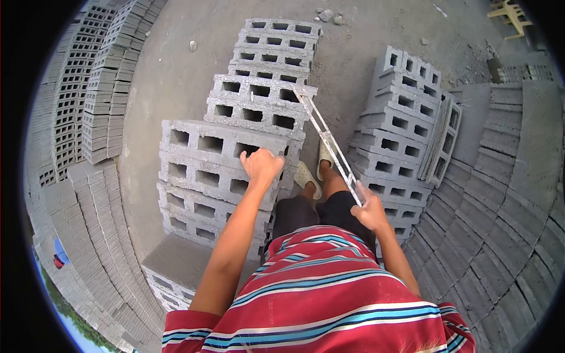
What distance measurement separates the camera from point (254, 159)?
0.407 m

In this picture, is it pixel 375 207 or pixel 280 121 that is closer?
pixel 375 207

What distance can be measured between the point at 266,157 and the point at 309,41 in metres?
0.684

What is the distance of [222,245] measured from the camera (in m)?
0.269

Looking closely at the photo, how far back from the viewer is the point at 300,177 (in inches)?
44.42

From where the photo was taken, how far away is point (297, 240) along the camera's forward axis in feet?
1.292

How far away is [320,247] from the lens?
0.305 meters

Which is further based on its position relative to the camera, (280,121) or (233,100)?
(280,121)

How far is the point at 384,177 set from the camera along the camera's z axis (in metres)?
0.722

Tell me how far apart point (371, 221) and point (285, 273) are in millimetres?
229

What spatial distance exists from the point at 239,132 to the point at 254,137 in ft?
0.140

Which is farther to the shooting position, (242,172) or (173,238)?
(173,238)

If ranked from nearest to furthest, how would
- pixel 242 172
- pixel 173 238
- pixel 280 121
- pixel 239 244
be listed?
pixel 239 244, pixel 242 172, pixel 173 238, pixel 280 121

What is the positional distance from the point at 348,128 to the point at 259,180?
2.837 feet

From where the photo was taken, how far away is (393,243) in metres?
0.340

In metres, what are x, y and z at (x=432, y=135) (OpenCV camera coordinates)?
(0.594, -0.206, 0.649)

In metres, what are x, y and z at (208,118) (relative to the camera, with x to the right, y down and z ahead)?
(-0.364, -0.240, 0.608)

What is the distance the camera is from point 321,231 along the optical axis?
0.399 metres

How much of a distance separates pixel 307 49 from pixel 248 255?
908mm

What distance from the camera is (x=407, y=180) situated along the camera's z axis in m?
0.729

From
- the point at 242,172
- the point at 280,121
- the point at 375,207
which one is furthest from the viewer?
the point at 280,121

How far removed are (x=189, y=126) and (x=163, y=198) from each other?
27.3 cm

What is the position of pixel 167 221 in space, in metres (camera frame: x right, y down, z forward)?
(-0.498, 0.151, 0.520)
